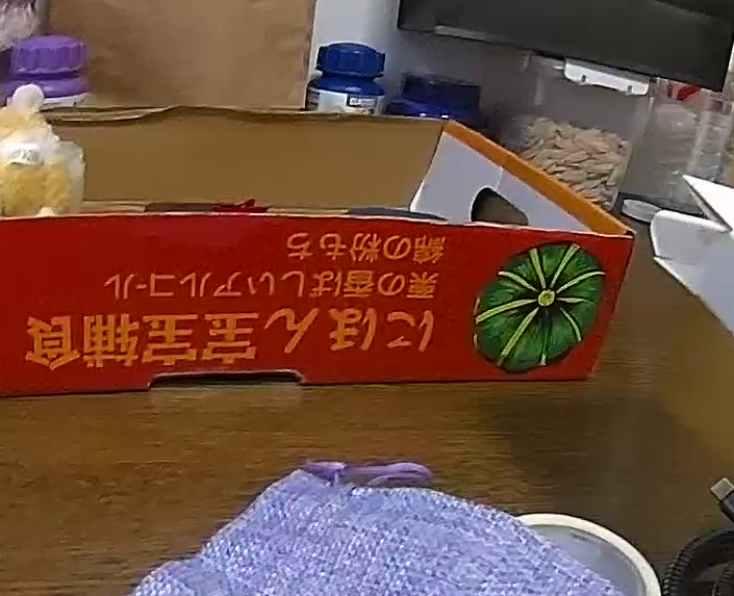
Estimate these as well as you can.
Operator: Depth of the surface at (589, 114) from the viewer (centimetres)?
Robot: 59.6 centimetres
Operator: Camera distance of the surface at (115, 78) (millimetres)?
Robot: 555 millimetres
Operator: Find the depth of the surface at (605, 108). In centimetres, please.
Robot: 59.6 centimetres
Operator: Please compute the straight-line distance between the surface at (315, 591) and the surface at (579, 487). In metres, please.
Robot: 0.133 metres
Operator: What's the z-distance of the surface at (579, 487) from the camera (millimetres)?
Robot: 259 millimetres
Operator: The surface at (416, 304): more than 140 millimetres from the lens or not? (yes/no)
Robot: Yes
